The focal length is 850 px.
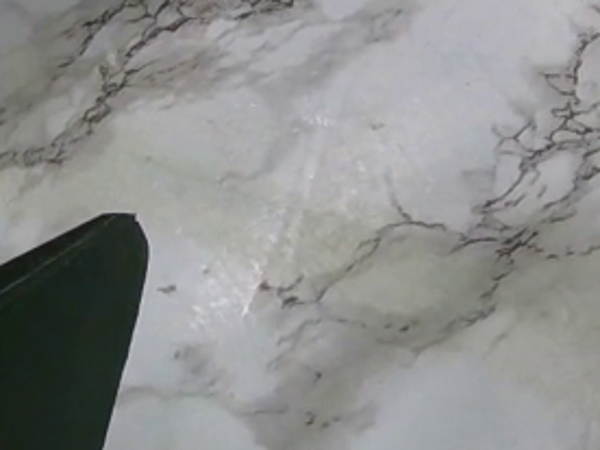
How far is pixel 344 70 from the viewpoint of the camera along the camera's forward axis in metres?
0.287

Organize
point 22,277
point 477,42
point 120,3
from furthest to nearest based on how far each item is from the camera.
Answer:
1. point 120,3
2. point 477,42
3. point 22,277

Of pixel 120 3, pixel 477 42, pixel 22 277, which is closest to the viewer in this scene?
pixel 22 277

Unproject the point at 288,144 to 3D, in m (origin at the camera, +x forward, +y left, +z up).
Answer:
(0.291, 0.004, 0.028)

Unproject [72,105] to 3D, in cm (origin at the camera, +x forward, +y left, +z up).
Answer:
(30.5, 7.9, 4.2)

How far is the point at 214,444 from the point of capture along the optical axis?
29.8 centimetres

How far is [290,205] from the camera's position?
292mm

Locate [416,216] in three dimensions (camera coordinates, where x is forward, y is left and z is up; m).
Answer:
(0.284, -0.039, 0.003)

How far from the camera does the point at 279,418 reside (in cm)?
29.4

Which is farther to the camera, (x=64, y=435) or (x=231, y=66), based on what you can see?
(x=231, y=66)

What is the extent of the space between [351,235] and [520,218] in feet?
0.187

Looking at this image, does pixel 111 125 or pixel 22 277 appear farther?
pixel 111 125

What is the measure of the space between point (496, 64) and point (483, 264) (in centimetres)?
6.7

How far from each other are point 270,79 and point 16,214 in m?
0.101

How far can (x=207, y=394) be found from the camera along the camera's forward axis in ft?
0.977

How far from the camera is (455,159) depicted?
28.1cm

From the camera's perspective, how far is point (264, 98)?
293 millimetres

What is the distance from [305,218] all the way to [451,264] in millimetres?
51

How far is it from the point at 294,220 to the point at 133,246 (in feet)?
0.456

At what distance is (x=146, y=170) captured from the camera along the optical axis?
300 mm

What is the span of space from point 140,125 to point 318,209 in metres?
0.069

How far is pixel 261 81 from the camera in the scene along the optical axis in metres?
0.293
